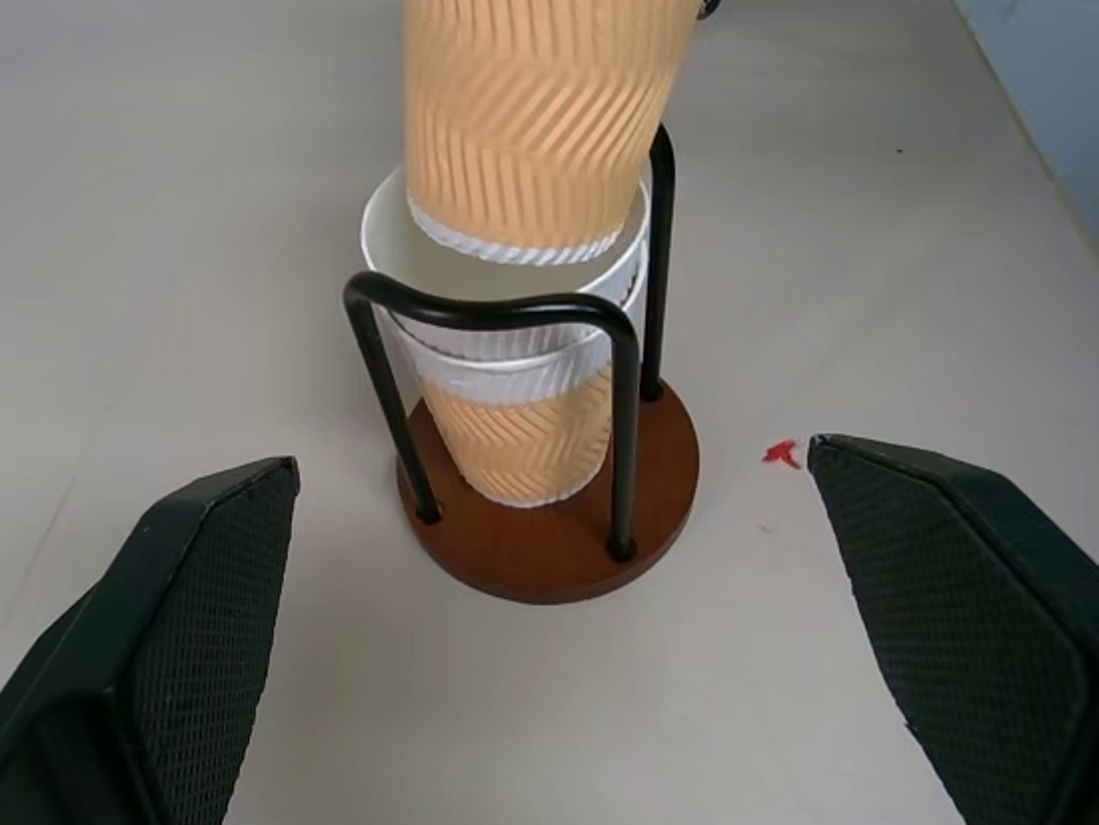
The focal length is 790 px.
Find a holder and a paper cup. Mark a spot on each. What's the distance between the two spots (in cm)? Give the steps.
Holder: at (546, 554), depth ≈ 24.6 cm
Paper cup: at (550, 2), depth ≈ 13.3 cm
Gap across the image ≈ 11.9 cm
Depth gap = 24.6 − 13.3 = 11.3 cm
Total distance = √(gap across the image² + depth gap²) = √(11.9² + 11.3²) = 16.4 cm
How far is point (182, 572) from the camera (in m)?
0.070
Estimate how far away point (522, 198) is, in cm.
16.1
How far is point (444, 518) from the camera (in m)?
0.259
